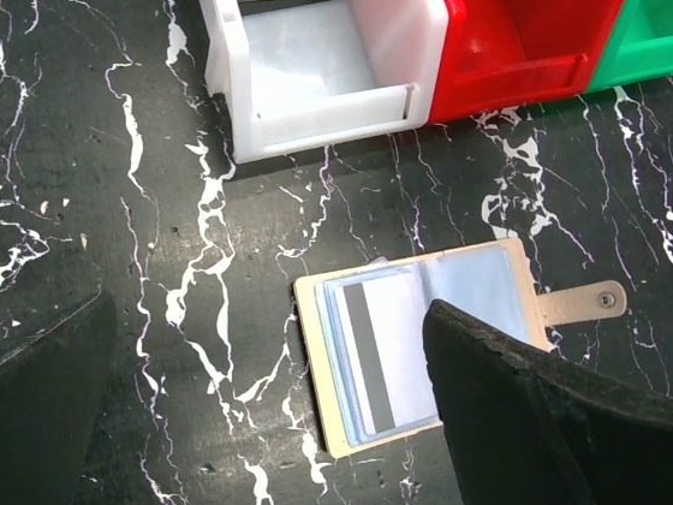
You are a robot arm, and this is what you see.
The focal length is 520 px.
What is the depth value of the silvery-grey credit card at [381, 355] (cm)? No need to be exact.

31

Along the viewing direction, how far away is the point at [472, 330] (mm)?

119

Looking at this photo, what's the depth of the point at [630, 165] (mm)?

407

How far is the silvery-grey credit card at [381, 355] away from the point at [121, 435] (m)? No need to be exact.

0.15

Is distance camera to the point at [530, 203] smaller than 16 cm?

no

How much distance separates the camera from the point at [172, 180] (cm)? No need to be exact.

30

